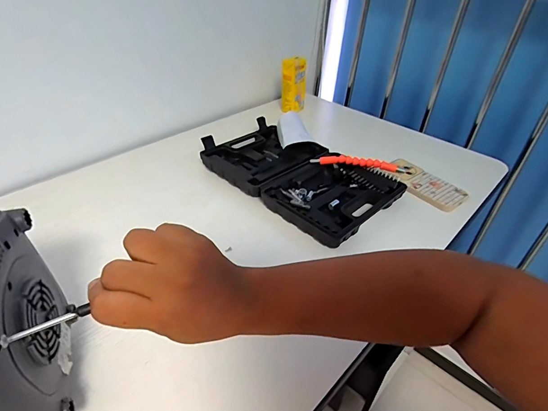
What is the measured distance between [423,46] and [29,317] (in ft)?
3.23

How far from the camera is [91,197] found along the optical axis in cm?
61.5

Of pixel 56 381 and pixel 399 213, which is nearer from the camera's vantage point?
pixel 56 381

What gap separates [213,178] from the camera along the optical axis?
672mm

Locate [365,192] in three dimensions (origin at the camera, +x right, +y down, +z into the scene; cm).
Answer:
(16.3, -2.3, 62.3)

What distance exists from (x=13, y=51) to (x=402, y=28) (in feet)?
3.72

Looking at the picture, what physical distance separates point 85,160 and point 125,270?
1.22 m

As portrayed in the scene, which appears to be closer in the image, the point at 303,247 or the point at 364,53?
the point at 303,247

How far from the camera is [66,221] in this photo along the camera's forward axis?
547mm

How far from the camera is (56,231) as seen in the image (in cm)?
52.4

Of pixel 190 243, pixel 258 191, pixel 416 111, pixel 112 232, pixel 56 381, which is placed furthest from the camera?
pixel 416 111

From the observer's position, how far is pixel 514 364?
251mm

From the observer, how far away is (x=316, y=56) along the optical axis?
109.7 cm

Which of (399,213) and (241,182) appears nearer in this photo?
(241,182)

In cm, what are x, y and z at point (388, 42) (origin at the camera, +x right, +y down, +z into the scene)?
(31.9, -45.8, 97.6)

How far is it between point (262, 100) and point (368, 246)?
27.55 inches

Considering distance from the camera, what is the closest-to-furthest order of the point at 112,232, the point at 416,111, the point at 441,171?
the point at 112,232, the point at 441,171, the point at 416,111

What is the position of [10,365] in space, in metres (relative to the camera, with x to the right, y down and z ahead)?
(-0.178, 0.109, 0.236)

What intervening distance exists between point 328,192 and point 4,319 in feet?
1.74

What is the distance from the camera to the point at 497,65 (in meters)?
0.84

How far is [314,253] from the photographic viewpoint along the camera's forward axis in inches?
21.84

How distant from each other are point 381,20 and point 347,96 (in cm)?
23.8

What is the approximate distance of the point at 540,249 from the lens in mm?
1185
